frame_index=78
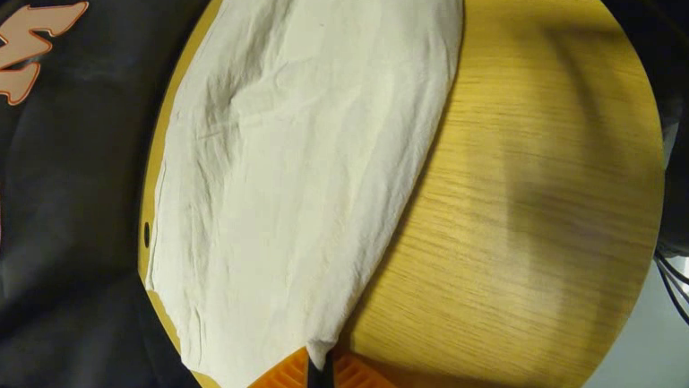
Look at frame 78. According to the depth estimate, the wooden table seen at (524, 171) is three inches from the camera.
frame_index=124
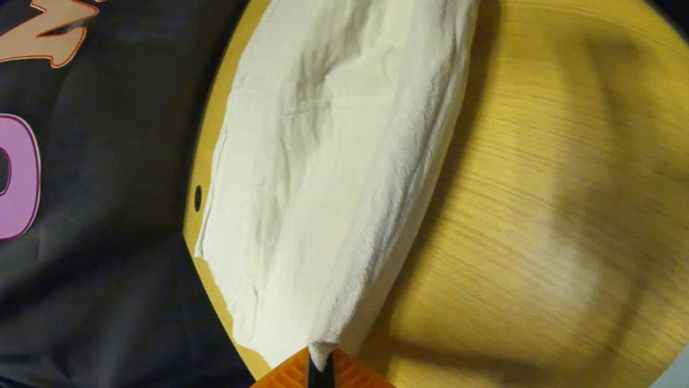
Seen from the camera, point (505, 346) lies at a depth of four inches.
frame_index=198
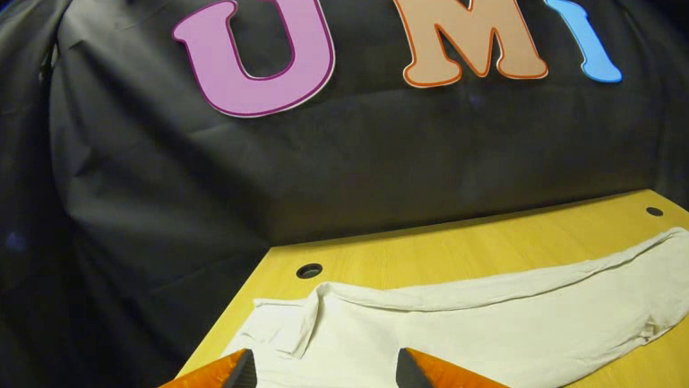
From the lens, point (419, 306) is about twelve inches away.
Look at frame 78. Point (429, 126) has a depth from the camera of four inches.
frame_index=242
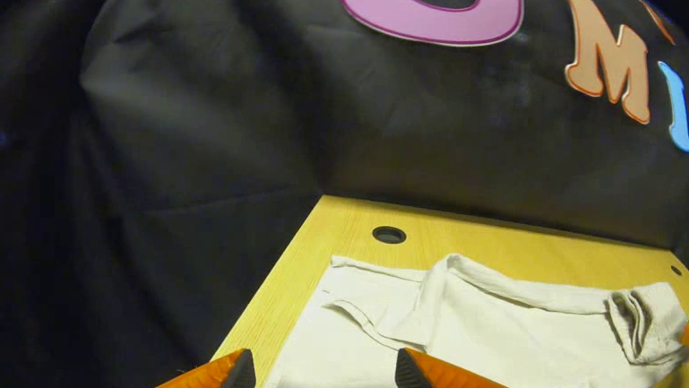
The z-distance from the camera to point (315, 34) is sixteen inches.
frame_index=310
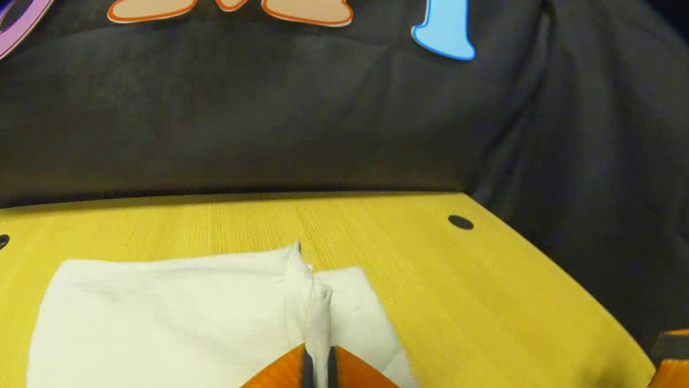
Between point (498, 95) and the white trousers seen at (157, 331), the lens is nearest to the white trousers seen at (157, 331).
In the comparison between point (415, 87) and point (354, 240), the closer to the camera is point (354, 240).
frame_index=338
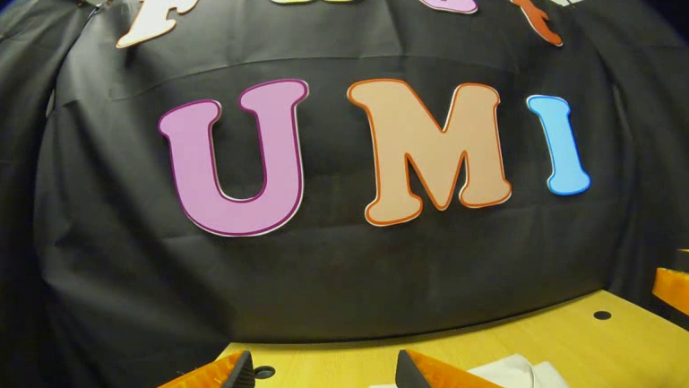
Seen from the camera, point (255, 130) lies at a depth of twenty-one inches.
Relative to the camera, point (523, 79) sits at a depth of twenty-two inches.
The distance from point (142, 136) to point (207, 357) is twenty-six inches.
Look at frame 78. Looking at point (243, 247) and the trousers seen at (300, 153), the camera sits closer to the trousers seen at (300, 153).
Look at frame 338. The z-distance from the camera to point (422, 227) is twenty-two inches.
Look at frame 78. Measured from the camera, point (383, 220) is four inches away.
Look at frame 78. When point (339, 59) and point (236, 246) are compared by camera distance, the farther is point (236, 246).
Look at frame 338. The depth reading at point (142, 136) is twenty-one inches.
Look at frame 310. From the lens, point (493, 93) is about twenty-three inches away.
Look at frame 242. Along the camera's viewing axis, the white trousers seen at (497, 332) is nine inches out.
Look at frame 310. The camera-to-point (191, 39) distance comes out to twelve inches.
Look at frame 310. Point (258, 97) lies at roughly sixteen inches from the camera.
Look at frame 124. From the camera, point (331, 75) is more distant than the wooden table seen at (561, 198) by four inches.
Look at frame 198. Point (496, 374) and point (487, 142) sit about sixteen inches from each other.
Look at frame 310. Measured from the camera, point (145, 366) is six inches away.
